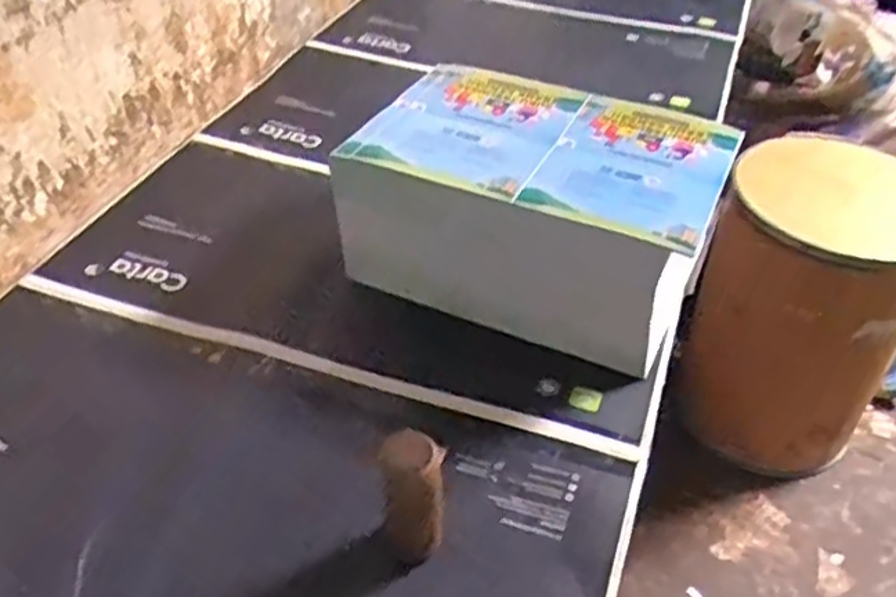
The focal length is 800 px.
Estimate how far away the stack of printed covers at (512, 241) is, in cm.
76.1
